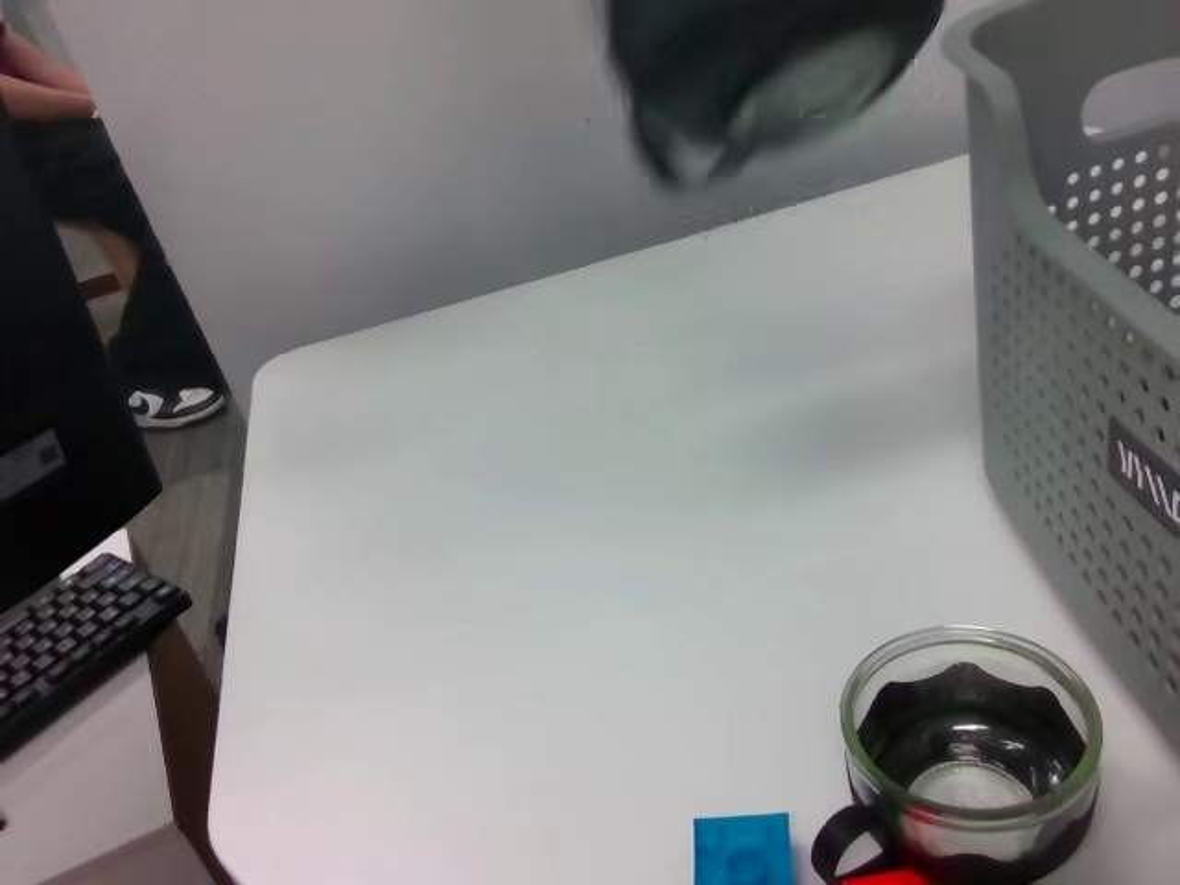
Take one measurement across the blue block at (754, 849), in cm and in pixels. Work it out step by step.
Physical size ≈ 3.0 cm
Edge pixels: (696, 849), (790, 849)
Size in pixels = 790 − 696 = 94 px
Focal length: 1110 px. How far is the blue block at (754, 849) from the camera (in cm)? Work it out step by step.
Distance = focal length × physical size / size in pixels = 1110 × 3.0 / 94 = 35.4 cm
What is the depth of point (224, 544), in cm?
175.8
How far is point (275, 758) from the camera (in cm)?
45.0
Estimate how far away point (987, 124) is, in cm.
37.9
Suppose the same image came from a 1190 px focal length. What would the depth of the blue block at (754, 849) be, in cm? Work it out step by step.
Distance = focal length × physical size / size in pixels = 1190 × 3.0 / 94 = 38.0 cm
